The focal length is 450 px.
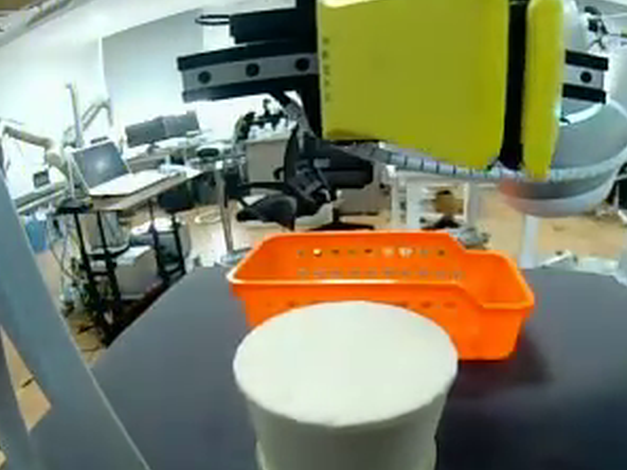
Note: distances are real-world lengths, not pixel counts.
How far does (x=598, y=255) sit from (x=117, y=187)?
3066mm

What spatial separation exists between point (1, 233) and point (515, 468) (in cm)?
35.0

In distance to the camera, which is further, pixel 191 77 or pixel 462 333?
pixel 462 333

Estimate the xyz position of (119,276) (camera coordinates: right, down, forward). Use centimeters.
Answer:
(-110.9, 19.0, 240.6)

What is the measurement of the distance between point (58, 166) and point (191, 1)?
3339 mm

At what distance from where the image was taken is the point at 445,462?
28.8cm

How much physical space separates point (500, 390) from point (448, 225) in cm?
231.2

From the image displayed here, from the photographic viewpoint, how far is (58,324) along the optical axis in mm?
177

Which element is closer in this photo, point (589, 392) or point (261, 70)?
point (261, 70)

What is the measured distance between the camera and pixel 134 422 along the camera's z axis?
1.190 feet

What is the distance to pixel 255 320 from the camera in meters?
0.44

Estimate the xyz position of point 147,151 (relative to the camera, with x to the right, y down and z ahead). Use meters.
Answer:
(-2.055, -1.117, 5.309)

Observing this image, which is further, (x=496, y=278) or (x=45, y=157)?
(x=45, y=157)

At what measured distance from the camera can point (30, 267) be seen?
0.558 ft

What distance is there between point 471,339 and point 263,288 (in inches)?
7.98

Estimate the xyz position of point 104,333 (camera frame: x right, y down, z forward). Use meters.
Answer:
(-1.113, 0.467, 2.163)

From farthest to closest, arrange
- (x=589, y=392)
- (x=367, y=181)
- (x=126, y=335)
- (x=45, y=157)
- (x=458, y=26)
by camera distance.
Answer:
(x=367, y=181), (x=45, y=157), (x=126, y=335), (x=589, y=392), (x=458, y=26)

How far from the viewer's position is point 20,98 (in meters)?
4.47

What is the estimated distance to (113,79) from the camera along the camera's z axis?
18.488ft

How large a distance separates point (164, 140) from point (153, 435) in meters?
5.72

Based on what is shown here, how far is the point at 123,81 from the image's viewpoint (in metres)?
5.62

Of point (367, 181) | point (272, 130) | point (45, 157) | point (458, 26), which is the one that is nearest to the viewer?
point (458, 26)

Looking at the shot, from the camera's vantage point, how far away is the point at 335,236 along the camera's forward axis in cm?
53.4
